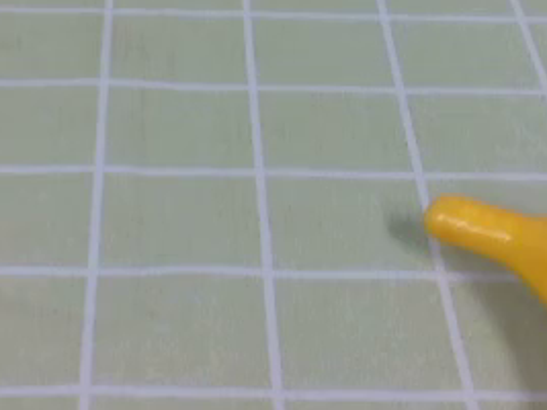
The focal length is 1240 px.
Point [234, 203] and point [394, 7] differ in depth, and the closer of them is point [234, 203].
Point [201, 76] and point [537, 247] differ in depth, and the closer of them is point [537, 247].
The distance from the camera to point [472, 193] is 14.8 inches.
As far as I can tell, point [308, 169] is 14.9 inches from the camera.
In this image, the depth of point [470, 300] is roughly 13.6 inches.
Measured in 3D, the distance from point [472, 193] to point [201, 76] is 3.8 inches.
